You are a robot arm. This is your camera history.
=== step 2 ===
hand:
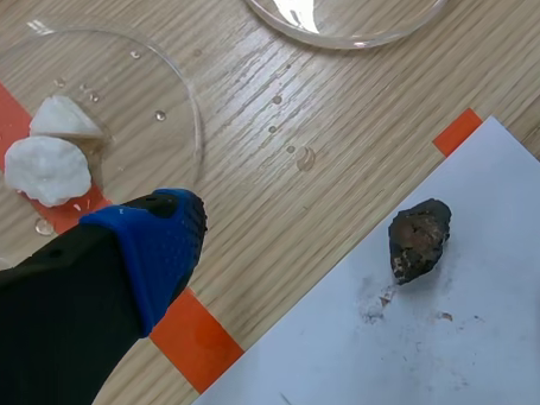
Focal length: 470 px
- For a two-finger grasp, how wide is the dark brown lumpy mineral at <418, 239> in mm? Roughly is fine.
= 20
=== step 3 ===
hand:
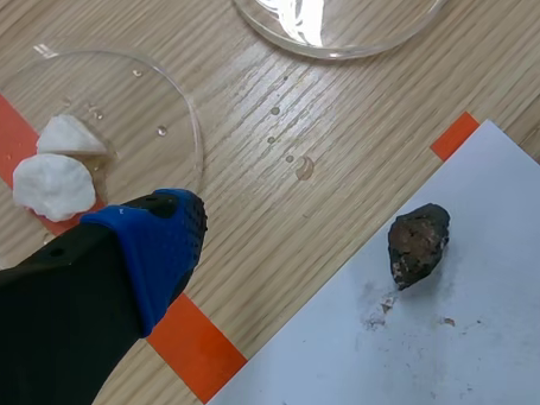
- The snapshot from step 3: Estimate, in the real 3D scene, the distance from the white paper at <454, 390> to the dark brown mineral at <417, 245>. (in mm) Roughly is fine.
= 51
